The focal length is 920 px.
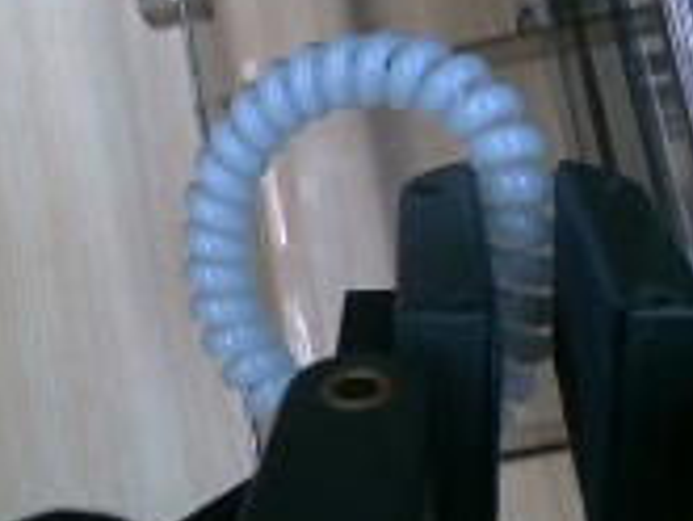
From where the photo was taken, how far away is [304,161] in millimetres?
255

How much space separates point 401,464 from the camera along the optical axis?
0.206 feet

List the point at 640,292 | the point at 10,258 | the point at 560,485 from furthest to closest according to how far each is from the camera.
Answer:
the point at 10,258 > the point at 560,485 > the point at 640,292

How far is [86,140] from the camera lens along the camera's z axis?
0.865 ft

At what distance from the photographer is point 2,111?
0.876 ft

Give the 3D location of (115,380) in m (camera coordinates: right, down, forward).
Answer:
(-0.061, 0.032, 0.258)

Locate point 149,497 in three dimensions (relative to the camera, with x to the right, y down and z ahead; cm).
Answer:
(-5.1, 6.2, 25.5)

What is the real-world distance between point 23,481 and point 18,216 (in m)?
0.071

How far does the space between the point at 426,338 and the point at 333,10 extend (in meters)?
0.198

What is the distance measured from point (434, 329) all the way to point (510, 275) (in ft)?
0.068

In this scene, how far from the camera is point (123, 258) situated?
0.854 ft

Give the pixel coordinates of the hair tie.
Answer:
(249,178)

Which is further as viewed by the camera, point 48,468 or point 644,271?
point 48,468

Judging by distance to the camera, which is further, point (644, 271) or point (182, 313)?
point (182, 313)

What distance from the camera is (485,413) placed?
3.01 inches

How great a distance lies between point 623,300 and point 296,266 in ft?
0.609

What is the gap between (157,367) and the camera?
257 millimetres

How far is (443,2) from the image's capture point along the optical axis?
25.4cm
